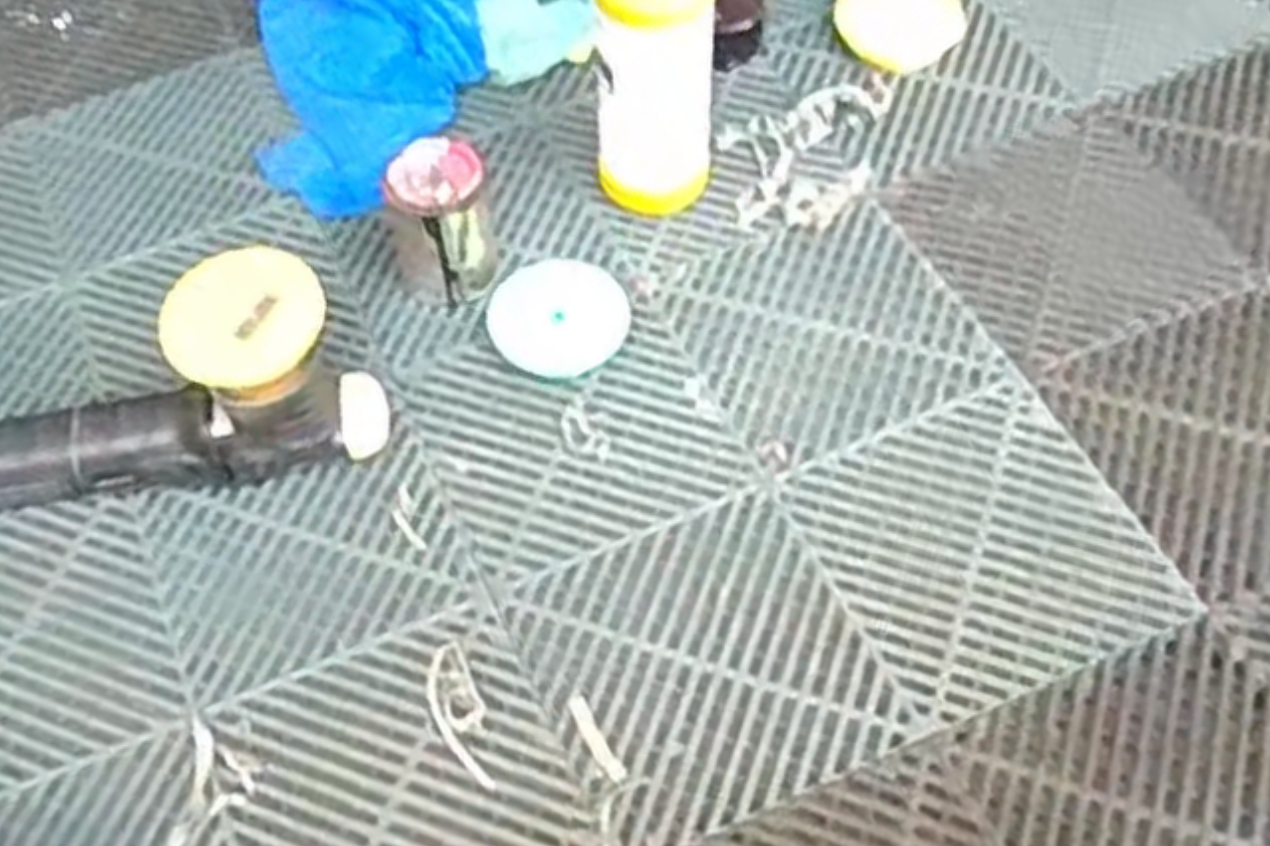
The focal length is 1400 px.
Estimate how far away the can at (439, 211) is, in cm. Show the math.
Edge pixels: (423, 137), (465, 305)
True size ≈ 12.5 cm
Apparent size = √((465 − 423)² + (305 − 137)²) = 173 px
Depth = focal length × true size / apparent size = 1400 × 12.5 / 173 = 101.2 cm
